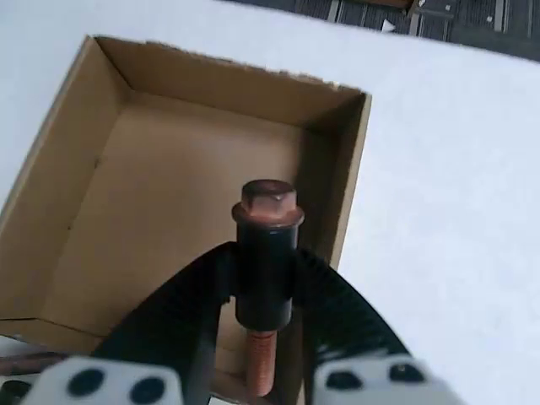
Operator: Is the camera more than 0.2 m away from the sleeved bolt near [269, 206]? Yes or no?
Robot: No.
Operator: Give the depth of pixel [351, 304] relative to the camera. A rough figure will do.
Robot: The depth is 0.10 m.
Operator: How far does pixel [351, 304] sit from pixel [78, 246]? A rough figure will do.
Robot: Close to 0.18 m.
